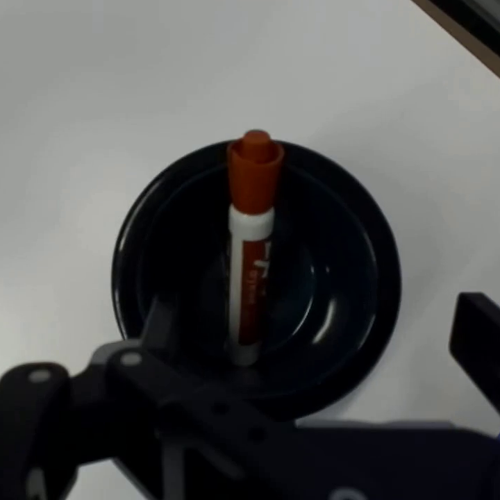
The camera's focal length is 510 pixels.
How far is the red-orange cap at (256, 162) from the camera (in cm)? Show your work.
Real size ≈ 2.9 cm
Edges: (256, 130), (256, 214)
Size in the image = 214 - 130 = 84 px
Distance = focal length × real size / size in the image = 510 × 2.9 / 84 = 17.6 cm
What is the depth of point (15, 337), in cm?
26.6
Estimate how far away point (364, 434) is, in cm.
9.4
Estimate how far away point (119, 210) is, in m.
0.274
